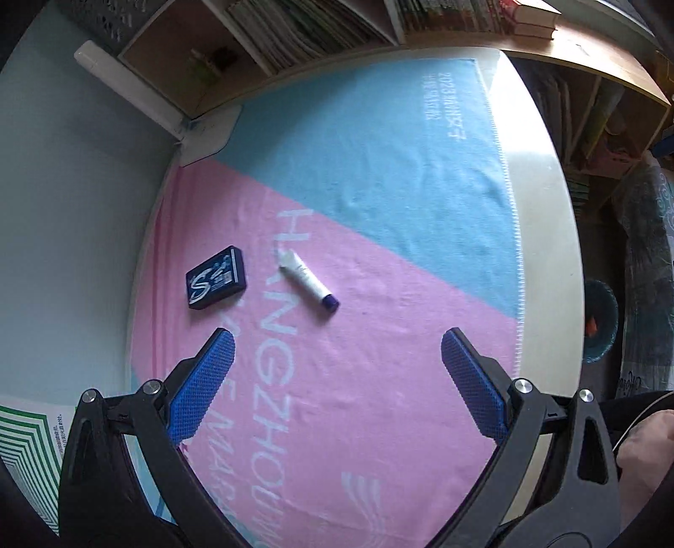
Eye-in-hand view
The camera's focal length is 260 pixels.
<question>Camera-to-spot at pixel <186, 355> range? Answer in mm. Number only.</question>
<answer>289</answer>
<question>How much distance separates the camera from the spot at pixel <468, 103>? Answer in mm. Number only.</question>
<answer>230</answer>
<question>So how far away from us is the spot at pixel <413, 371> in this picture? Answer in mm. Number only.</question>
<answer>190</answer>
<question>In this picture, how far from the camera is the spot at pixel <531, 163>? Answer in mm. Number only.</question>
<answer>189</answer>
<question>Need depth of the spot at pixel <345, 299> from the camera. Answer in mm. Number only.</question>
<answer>228</answer>
